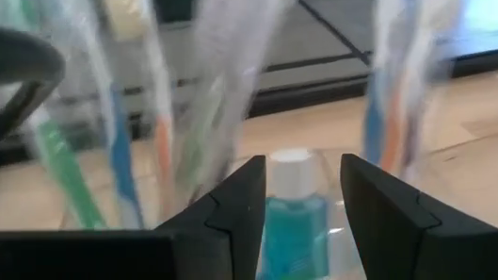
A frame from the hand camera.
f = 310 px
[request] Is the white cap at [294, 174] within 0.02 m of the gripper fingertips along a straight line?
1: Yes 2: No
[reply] 2
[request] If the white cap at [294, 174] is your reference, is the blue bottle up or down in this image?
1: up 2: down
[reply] 2
